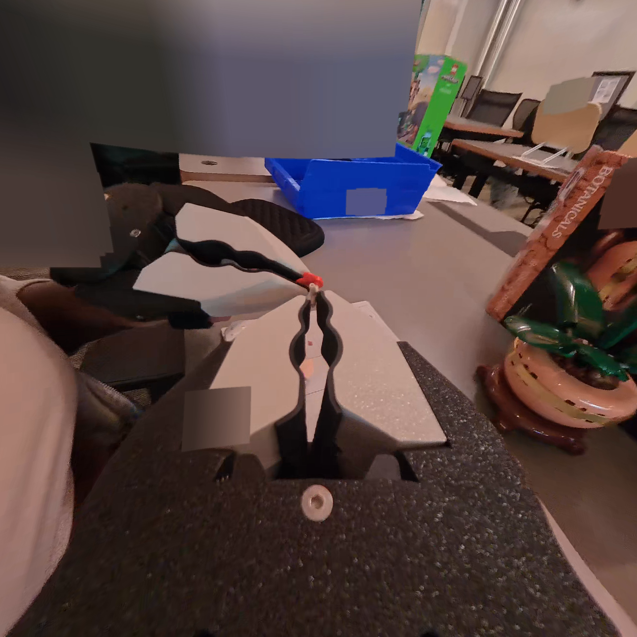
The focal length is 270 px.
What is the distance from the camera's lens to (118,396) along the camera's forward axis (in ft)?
0.863

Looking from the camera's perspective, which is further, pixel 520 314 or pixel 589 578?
pixel 520 314

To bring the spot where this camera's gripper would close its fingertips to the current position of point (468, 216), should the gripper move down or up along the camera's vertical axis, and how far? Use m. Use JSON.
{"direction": "up", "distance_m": 0.233}

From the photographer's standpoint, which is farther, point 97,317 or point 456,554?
point 97,317

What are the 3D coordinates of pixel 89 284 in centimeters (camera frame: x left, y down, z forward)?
(12.5, -1.9, 14.6)

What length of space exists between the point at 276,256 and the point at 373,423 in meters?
0.104

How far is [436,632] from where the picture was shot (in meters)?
0.037

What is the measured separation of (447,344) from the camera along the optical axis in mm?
306

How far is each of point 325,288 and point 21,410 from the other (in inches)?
11.13

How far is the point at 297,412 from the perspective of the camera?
7.0cm

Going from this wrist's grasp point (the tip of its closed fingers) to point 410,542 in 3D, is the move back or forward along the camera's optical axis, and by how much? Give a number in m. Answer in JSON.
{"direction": "back", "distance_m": 0.099}

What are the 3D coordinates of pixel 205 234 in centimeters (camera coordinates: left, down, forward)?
(6.5, -4.8, 15.3)

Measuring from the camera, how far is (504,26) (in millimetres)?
4070

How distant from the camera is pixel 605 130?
2018 mm

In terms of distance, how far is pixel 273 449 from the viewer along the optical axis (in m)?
0.069

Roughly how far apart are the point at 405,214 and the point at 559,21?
5693 millimetres

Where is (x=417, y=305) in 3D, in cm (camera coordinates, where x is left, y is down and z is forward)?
(-13.1, -1.7, 35.2)

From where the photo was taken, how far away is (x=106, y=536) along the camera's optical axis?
48mm

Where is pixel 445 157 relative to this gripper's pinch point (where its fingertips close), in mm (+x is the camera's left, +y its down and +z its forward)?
(-1134, -1426, 2241)

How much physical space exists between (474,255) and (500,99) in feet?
10.134

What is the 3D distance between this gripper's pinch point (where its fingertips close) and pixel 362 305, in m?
0.199

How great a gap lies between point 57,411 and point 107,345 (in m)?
0.199

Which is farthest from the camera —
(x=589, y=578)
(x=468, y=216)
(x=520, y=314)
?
(x=468, y=216)

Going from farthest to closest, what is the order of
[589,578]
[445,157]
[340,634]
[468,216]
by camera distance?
[445,157], [468,216], [589,578], [340,634]

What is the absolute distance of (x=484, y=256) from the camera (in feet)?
1.607

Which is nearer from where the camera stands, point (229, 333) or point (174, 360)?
point (229, 333)

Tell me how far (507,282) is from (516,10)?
627.9 cm
